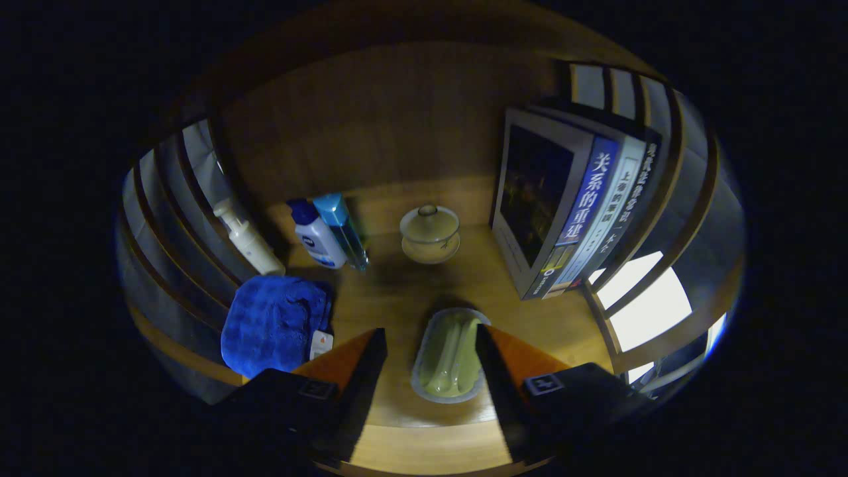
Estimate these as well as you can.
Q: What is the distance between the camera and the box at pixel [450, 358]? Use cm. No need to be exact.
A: 18 centimetres
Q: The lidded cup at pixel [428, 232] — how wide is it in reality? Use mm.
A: 80 millimetres
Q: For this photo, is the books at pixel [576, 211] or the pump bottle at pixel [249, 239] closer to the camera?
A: the books
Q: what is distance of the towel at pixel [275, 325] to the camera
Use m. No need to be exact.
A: 0.19 metres
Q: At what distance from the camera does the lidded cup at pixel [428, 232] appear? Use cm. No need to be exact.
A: 29 centimetres
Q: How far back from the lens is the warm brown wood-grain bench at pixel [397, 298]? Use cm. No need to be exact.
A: 30 centimetres
